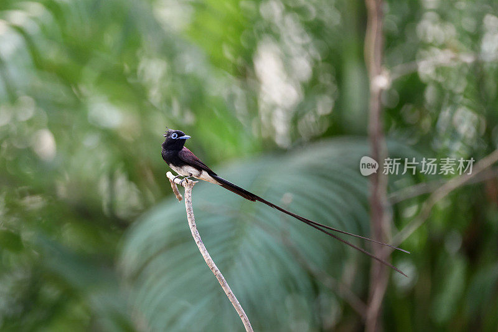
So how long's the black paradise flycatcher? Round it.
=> 42 cm.
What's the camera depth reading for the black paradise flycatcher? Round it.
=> 110 cm.
